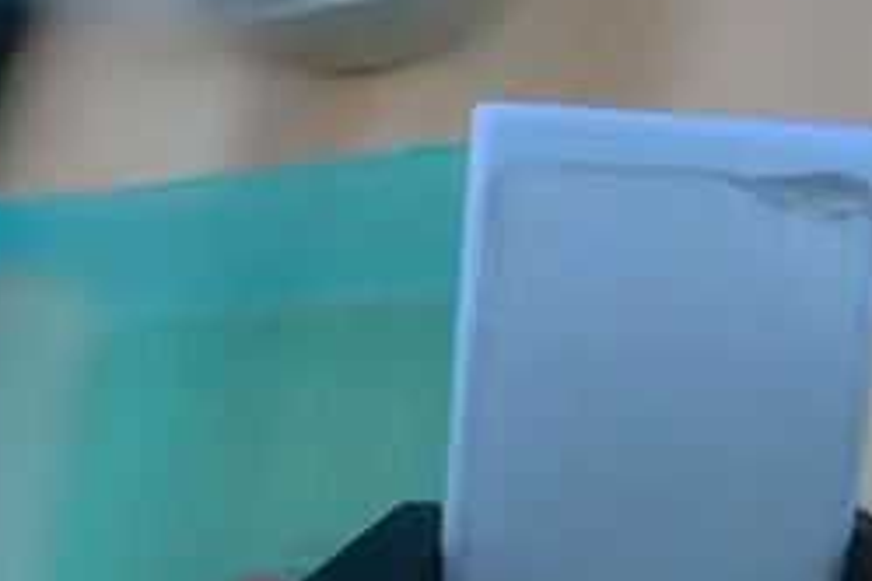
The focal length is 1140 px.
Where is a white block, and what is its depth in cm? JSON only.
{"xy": [670, 292], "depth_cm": 9.1}
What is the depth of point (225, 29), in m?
0.35
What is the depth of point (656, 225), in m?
0.09
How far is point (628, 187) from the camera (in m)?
0.09
